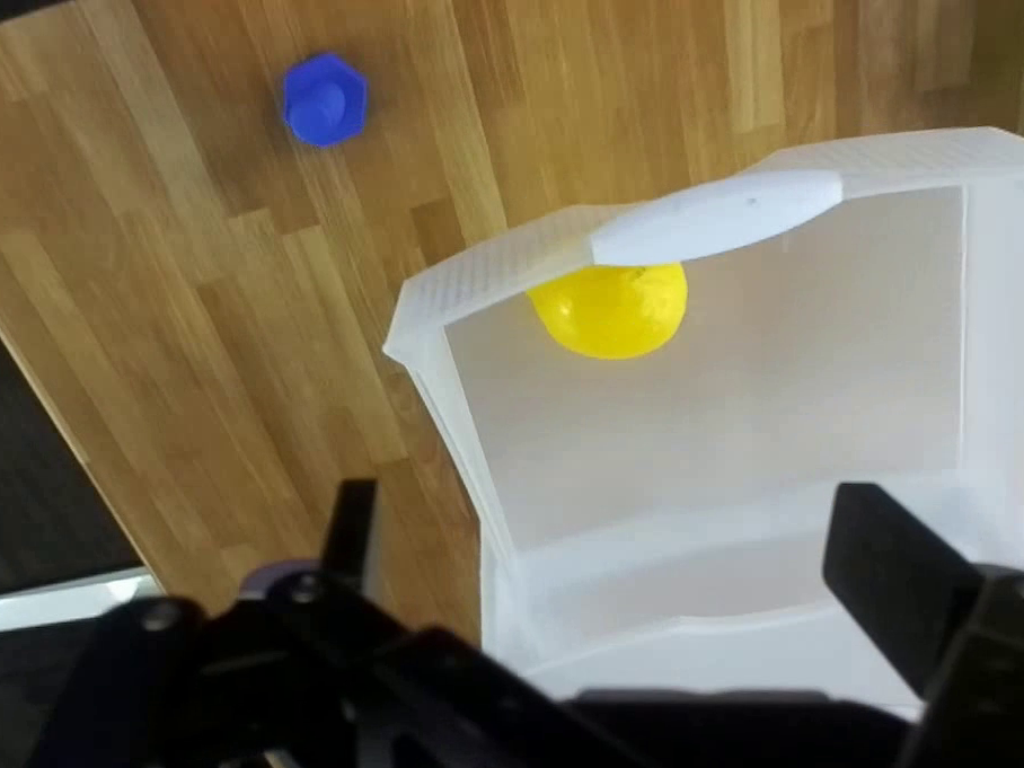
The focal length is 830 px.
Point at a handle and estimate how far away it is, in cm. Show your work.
Location: (715, 215)
Edges: (588, 252), (841, 184)
Apparent size = √((841 - 588)² + (252 - 184)²) = 262 px
Physical size ≈ 8.6 cm
Depth = focal length · physical size / apparent size = 830 · 8.6 / 262 = 27.2 cm
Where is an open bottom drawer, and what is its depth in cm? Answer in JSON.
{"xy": [804, 382], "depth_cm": 39.7}
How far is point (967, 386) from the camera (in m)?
0.384
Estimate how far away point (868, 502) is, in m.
0.146
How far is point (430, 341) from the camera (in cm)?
35.1
